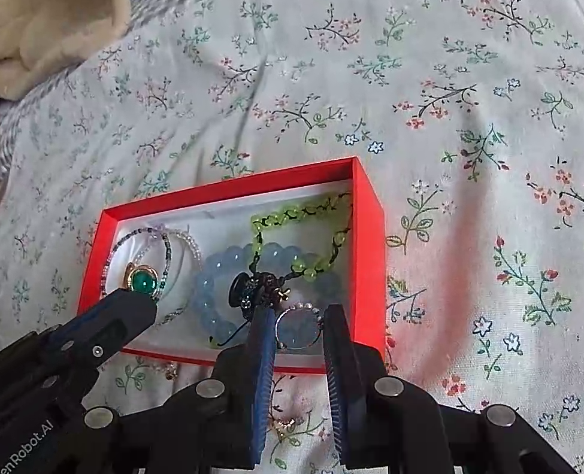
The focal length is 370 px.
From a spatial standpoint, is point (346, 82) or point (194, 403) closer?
point (194, 403)

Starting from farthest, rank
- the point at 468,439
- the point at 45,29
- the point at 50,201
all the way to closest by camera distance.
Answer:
the point at 45,29 → the point at 50,201 → the point at 468,439

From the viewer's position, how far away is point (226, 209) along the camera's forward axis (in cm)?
20.8

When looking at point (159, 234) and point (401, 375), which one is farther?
point (159, 234)

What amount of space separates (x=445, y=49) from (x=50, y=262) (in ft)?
1.483

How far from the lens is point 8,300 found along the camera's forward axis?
13.98 inches

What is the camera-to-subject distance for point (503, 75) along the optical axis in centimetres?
22.3

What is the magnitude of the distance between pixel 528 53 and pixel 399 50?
119 mm

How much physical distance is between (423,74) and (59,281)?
39.4 cm

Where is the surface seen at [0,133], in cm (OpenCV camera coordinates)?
(-71.1, -24.2, 66.2)

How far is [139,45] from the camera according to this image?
1.315 feet

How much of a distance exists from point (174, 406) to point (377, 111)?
0.234 meters

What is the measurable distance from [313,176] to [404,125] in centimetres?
9.5

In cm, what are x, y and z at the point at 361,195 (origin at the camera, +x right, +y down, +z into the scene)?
(3.2, -1.9, 16.5)

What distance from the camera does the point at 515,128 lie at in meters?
0.198

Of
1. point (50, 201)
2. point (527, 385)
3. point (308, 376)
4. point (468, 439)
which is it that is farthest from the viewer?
point (50, 201)

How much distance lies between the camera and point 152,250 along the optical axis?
0.230 m

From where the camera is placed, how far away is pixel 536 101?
0.199 metres

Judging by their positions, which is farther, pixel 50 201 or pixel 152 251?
pixel 50 201

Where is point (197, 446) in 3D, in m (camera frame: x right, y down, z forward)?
(-0.019, 0.042, 0.064)

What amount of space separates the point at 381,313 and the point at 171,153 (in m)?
0.251

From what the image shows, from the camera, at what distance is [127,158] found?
36.7 centimetres

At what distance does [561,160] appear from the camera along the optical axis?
7.05 inches
